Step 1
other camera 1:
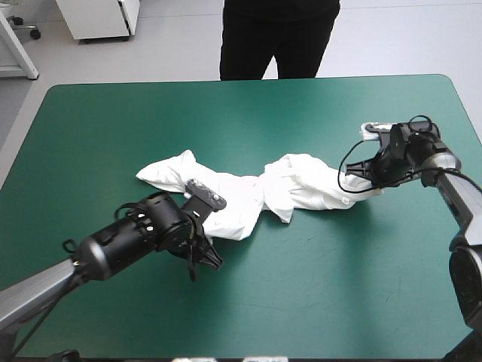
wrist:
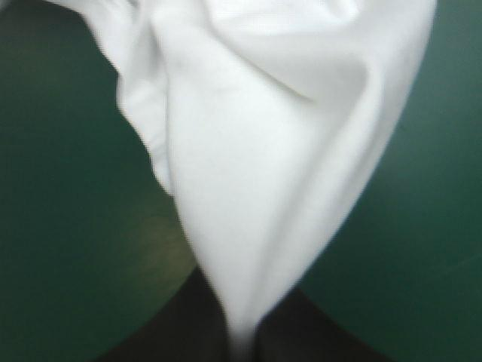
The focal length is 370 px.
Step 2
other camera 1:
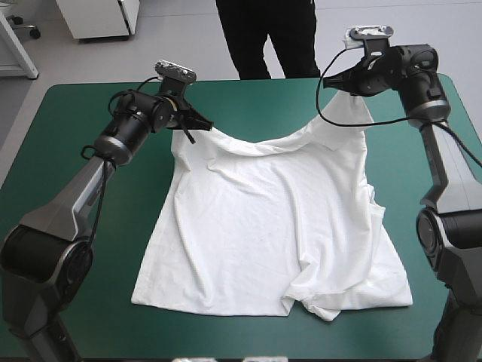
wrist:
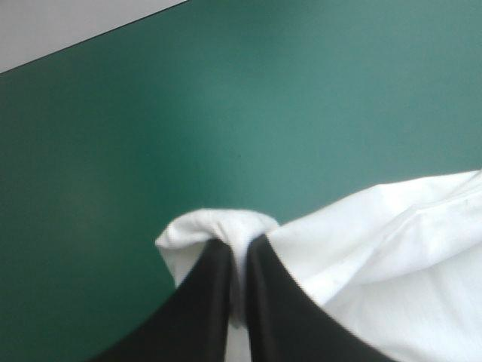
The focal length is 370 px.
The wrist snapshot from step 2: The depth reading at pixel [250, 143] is 11.8 inches.
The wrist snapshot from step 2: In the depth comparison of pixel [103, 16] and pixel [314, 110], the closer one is pixel [314, 110].
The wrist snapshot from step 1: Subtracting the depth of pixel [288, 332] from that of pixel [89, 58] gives 5.1 inches.
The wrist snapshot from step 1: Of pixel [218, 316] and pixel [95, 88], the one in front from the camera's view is pixel [218, 316].
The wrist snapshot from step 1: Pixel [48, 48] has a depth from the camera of 7.9 inches.
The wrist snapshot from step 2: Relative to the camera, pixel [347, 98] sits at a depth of 11.9 inches.
